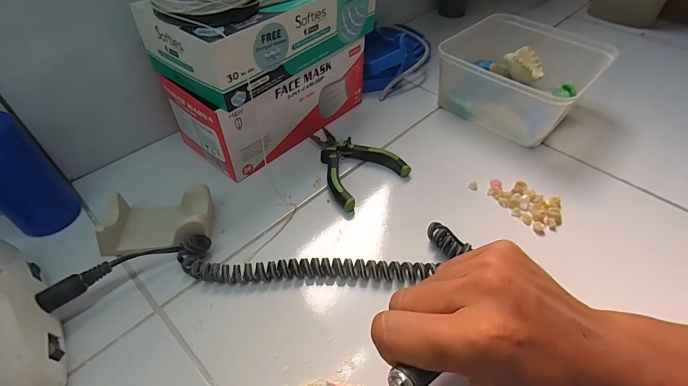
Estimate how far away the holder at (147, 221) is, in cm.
31.4
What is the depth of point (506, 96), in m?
0.412
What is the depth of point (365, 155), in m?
0.370
